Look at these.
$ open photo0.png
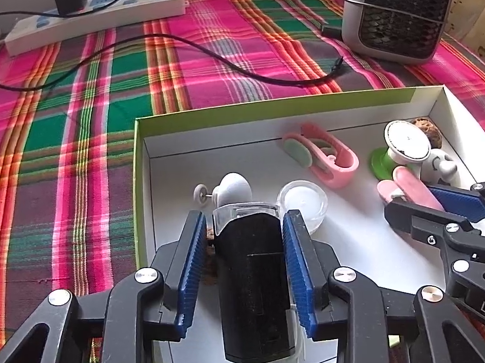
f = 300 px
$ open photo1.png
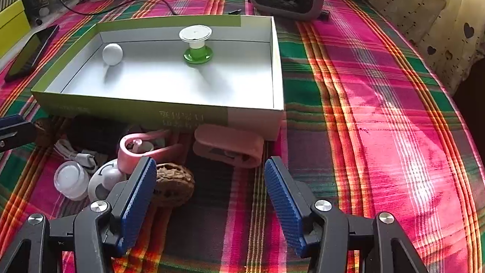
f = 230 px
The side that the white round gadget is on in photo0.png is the right.
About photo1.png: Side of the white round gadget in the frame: left.
